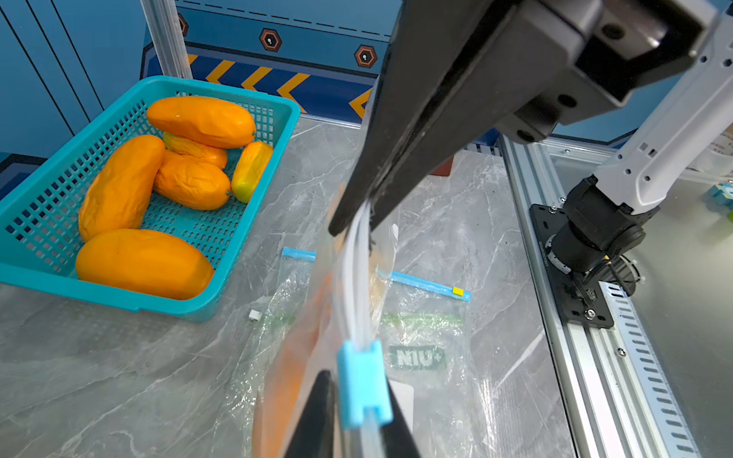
Query: Estimate the distance between the camera and point (x=523, y=33).
Result: 0.084 metres
Query: I'd like the distance from the camera to point (x=670, y=370).
Result: 0.463 metres
Query: What depth does the camera see point (x=708, y=345) at?
Result: 0.492 metres
Query: Estimate the distance that separates point (x=523, y=33) and point (x=670, y=370).
Result: 0.556 metres
